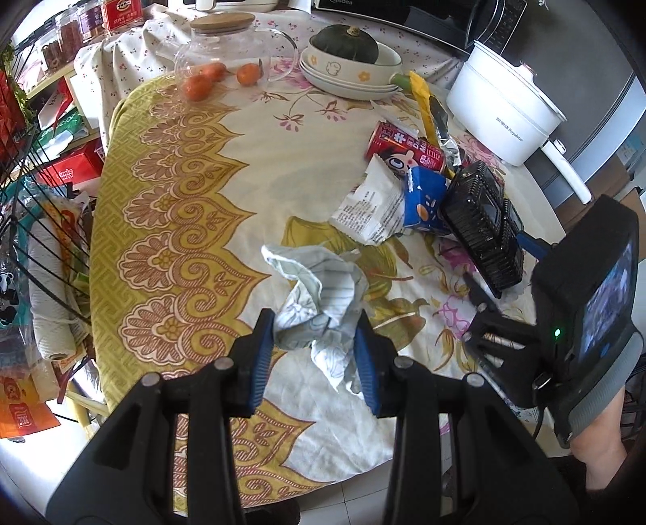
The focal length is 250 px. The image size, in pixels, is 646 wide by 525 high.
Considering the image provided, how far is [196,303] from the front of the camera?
0.570ft

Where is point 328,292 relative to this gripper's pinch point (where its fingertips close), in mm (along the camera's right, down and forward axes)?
(7, -19, -27)

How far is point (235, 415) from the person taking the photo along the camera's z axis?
0.063 meters

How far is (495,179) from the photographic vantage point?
203mm

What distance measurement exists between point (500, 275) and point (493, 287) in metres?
0.017

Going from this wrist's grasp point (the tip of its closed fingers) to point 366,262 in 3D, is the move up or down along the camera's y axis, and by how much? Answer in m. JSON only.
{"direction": "up", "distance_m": 0.028}

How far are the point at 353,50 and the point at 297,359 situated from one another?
1.229 feet

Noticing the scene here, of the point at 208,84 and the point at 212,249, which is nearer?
the point at 212,249

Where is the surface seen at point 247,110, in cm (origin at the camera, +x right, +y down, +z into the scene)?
(-8.4, -18.7, 27.7)

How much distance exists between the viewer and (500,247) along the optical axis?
16.6 cm

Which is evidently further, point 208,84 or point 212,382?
point 208,84

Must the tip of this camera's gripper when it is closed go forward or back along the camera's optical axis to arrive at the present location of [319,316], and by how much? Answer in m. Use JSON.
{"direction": "back", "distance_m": 0.023}

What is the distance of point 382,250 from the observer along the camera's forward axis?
22.3 cm

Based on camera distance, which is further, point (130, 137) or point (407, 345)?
point (130, 137)

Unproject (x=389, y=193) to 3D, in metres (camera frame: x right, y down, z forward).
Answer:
(0.074, -0.058, 0.223)

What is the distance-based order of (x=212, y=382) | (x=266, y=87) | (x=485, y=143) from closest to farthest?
(x=212, y=382) < (x=266, y=87) < (x=485, y=143)

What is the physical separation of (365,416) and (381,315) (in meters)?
0.084

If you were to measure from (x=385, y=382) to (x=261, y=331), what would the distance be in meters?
0.052

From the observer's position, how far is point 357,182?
0.825 feet

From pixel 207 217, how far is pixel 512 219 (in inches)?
11.80

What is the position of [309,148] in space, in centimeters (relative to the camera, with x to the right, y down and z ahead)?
(-0.3, -11.9, 26.2)

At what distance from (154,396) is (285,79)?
422mm

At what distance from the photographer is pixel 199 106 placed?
270 millimetres

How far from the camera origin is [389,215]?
219 mm

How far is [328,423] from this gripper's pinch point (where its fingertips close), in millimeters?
94

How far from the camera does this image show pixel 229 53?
1.049 ft

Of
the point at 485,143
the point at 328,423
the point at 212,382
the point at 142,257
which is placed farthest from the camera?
the point at 485,143
